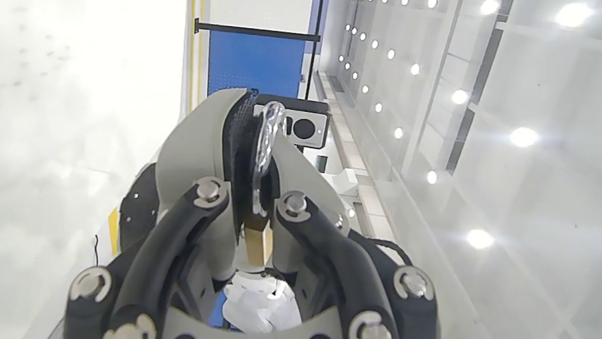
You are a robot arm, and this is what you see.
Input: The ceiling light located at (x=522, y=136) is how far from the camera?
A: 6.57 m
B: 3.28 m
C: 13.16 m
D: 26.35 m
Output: A
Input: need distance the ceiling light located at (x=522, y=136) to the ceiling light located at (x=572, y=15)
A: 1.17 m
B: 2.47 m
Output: B
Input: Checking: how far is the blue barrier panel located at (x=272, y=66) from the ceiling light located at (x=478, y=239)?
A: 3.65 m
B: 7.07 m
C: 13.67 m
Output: B
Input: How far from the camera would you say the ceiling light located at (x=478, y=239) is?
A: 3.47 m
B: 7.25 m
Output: B
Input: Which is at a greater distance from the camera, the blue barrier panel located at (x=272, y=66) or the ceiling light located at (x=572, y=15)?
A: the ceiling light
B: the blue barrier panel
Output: A
